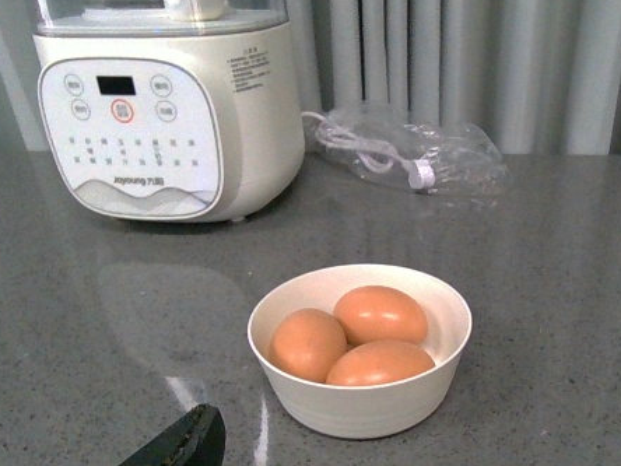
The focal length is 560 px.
How wide is the white bowl at (360, 413), for grasping purposes? Tell me briefly.
For the white bowl at (360, 413), the width is 107 millimeters.
What depth would a depth sensor at the camera report for the white bowl at (360, 413)? Tell me briefly.
Seen from the camera, the white bowl at (360, 413) lies at a depth of 260 millimeters.
